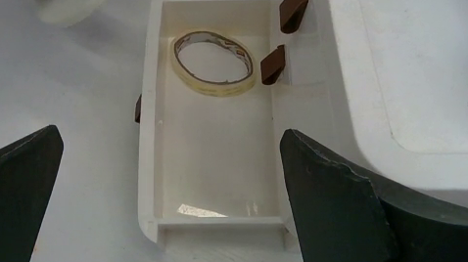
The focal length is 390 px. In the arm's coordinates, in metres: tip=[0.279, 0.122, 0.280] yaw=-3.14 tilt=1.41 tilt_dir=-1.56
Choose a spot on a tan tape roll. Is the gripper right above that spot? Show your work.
Tan tape roll: pixel (209, 88)
Going straight down, the gripper lands at: (189, 244)
Gap right in the picture: about 0.021 m
Gap up in the picture: about 0.170 m
Picture right, in the arm's axes = (cos(yaw), sin(yaw)) = (cos(-3.14), sin(-3.14)) = (-1.000, -0.002)
Picture up, in the arm's axes = (-sin(yaw), cos(yaw)) = (0.002, -1.000)
Move = gap right * picture right + gap up * picture up = 0.021 * (-1.000, -0.002) + 0.170 * (0.002, -1.000) = (-0.021, -0.170) m
New position = tip + move = (0.279, 0.122) + (-0.021, -0.170) = (0.258, -0.048) m
Distance to move = sqrt((-0.021)^2 + (-0.170)^2) = 0.171 m
Lined up (within 0.02 m)? 0.171 >= 0.02, so no
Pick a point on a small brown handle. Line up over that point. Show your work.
Small brown handle: pixel (294, 6)
Going straight down, the gripper lands at: (189, 244)
Gap right in the picture: about 0.074 m
Gap up in the picture: about 0.116 m
Picture right, in the arm's axes = (cos(yaw), sin(yaw)) = (cos(-3.14), sin(-3.14)) = (-1.000, -0.002)
Picture up, in the arm's axes = (-sin(yaw), cos(yaw)) = (0.002, -1.000)
Move = gap right * picture right + gap up * picture up = 0.074 * (-1.000, -0.002) + 0.116 * (0.002, -1.000) = (-0.074, -0.116) m
New position = tip + move = (0.279, 0.122) + (-0.074, -0.116) = (0.205, 0.006) m
Distance to move = sqrt((-0.074)^2 + (-0.116)^2) = 0.138 m
Lined up to begin with (within 0.02 m)? 0.138 >= 0.02, so no
